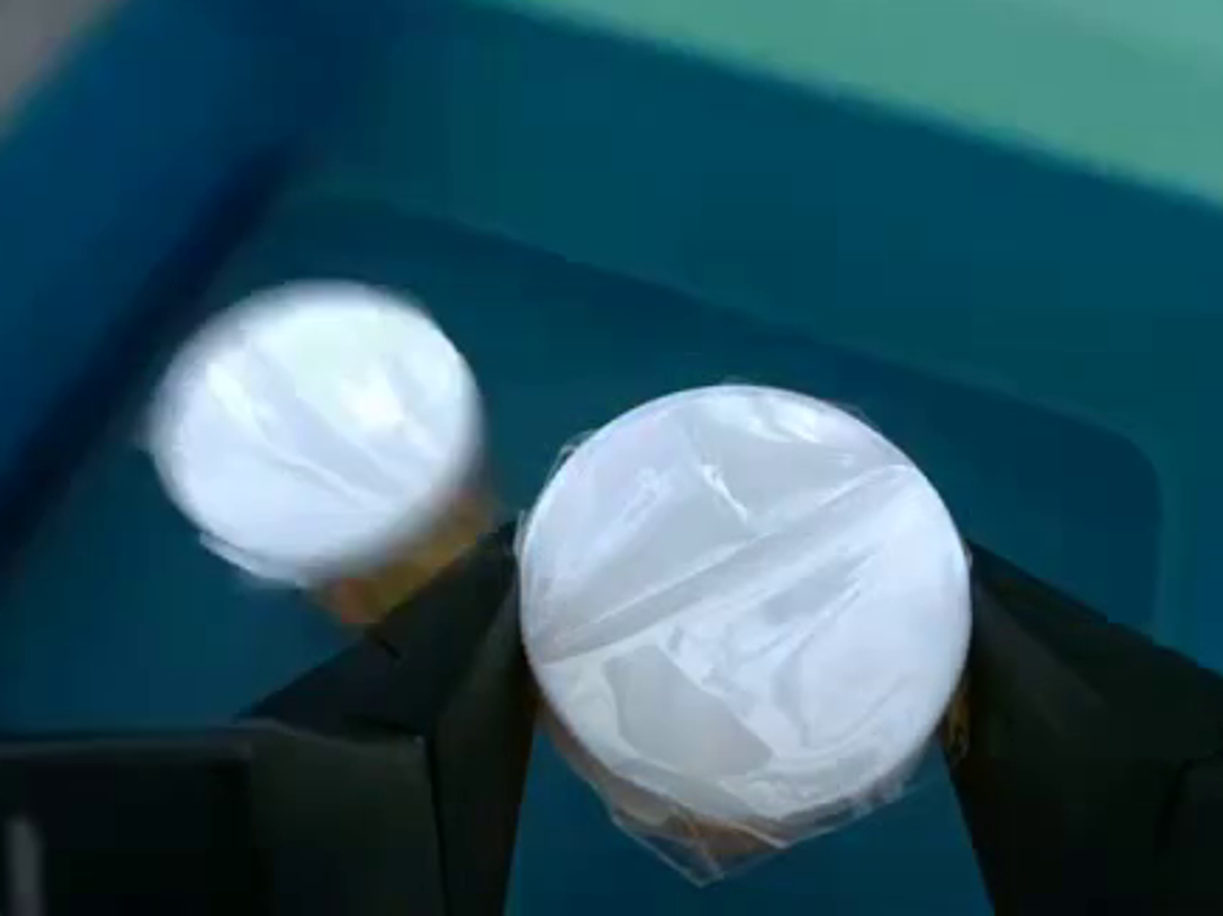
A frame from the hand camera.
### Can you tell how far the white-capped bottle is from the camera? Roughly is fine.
About 9 centimetres from the camera.

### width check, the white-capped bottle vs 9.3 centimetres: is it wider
No

